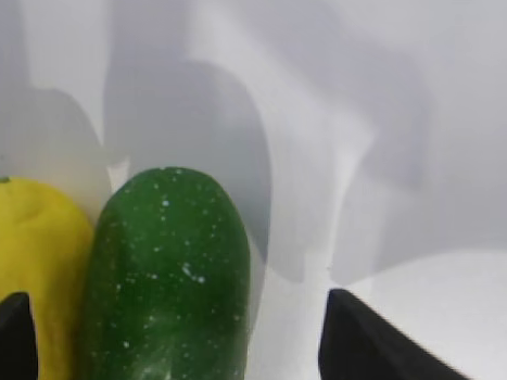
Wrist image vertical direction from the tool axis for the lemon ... up
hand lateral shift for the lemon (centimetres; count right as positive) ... -4
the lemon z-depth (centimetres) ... 14
